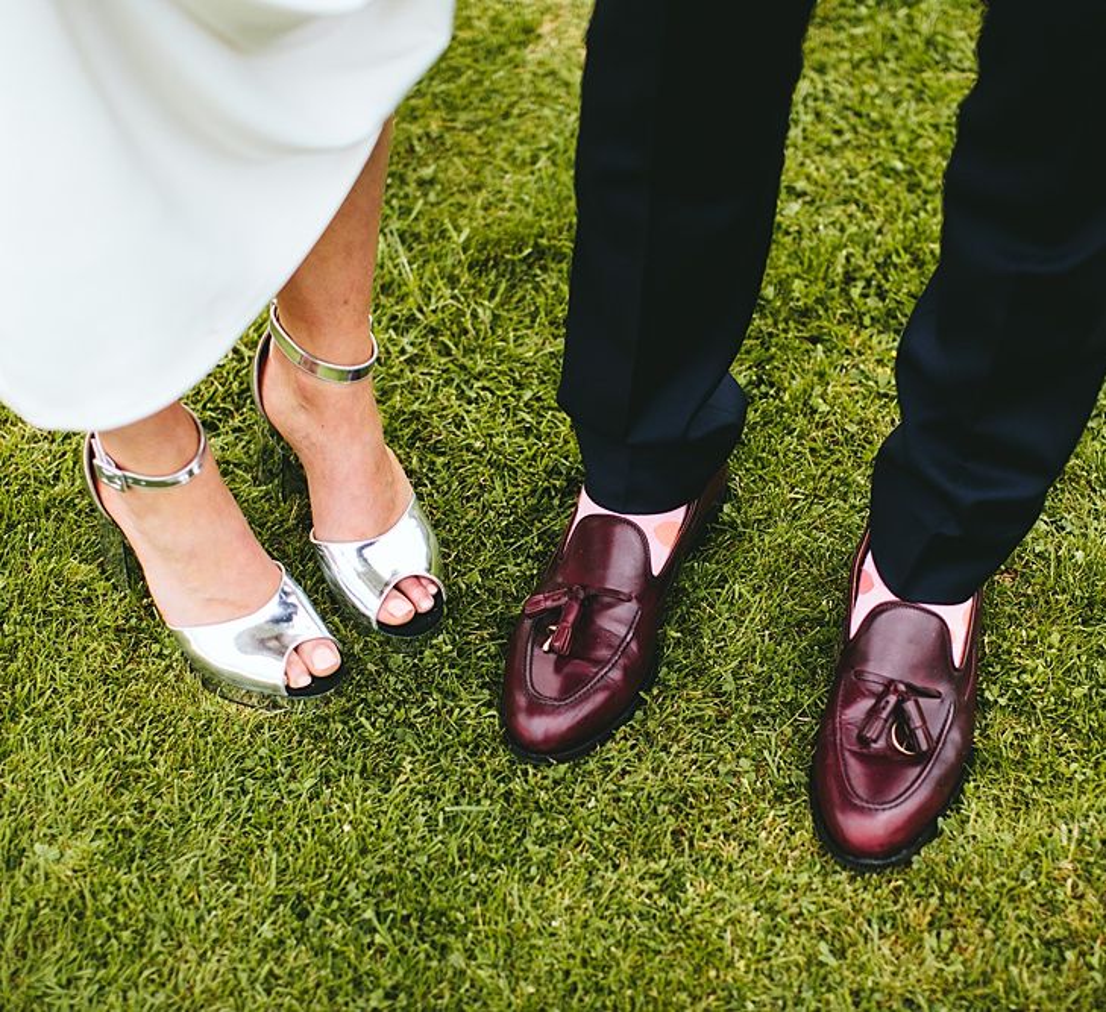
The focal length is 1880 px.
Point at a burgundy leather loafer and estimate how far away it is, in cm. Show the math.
Pixel: (892, 735)
Opposite edges: (865, 868), (917, 607)
Size in pixels = √((917 − 865)² + (868 − 607)²) = 266 px
Real size ≈ 17.5 cm
Depth = focal length × real size ÷ size in pixels = 1880 × 17.5 ÷ 266 = 123.7 cm
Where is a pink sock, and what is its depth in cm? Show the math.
Pixel: (883, 595)
Opposite edges: (857, 587), (967, 631)
Size in pixels = √((967 − 857)² + (631 − 587)²) = 118 px
Real size ≈ 8.0 cm
Depth = focal length × real size ÷ size in pixels = 1880 × 8.0 ÷ 118 = 127.5 cm
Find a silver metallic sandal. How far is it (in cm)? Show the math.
Pixel: (375, 553)
Opposite edges: (269, 307), (414, 634)
Size in pixels = √((414 − 269)² + (634 − 307)²) = 358 px
Real size ≈ 25.4 cm
Depth = focal length × real size ÷ size in pixels = 1880 × 25.4 ÷ 358 = 133.4 cm
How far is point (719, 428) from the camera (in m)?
1.29
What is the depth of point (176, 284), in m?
1.10
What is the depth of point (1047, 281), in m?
1.05
